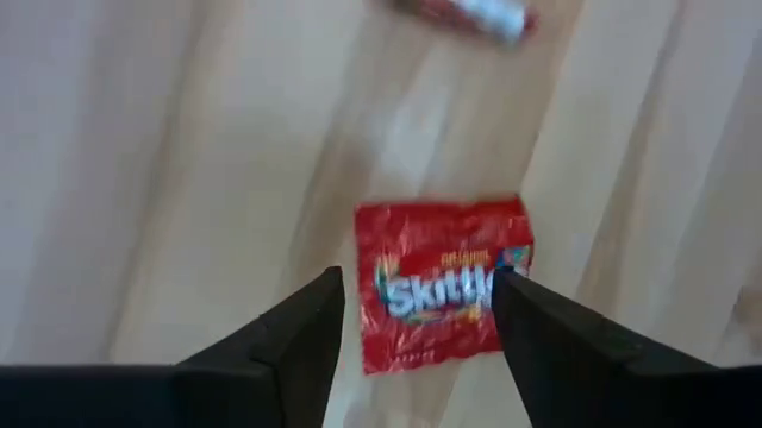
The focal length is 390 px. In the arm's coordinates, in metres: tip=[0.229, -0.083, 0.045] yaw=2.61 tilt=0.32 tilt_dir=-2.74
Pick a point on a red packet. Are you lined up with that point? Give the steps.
Red packet: pixel (435, 245)
Where the gripper would land: (390, 257)
Offset right in the image ≈ 0.019 m
Offset up in the image ≈ 0.004 m
Image right, in the arm's axes = (cos(yaw), sin(yaw)) = (cos(2.61), sin(2.61)) = (-0.862, 0.507)
Image up, in the arm's axes = (-sin(yaw), cos(yaw)) = (-0.507, -0.862)
Move = offset right × image right + offset up × image up = 0.019 × (-0.862, 0.507) + 0.004 × (-0.507, -0.862) = (-0.018, 0.006) m
Goal = tip + move = (0.229, -0.083) + (-0.018, 0.006) = (0.211, -0.077) m
Length of the move = √((-0.018)² + 0.006²) = 0.019 m
Lined up (within 0.02 m)? 0.019 < 0.02, so yes
